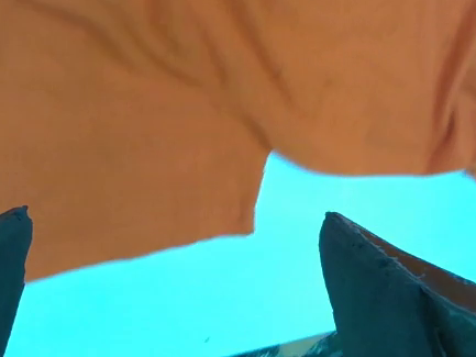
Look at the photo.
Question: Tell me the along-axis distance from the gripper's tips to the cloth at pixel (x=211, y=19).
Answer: 5.7 in

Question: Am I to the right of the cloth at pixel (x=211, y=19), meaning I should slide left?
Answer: no

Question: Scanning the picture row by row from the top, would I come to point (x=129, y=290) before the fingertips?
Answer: no

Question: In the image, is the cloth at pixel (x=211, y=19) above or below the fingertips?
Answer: above

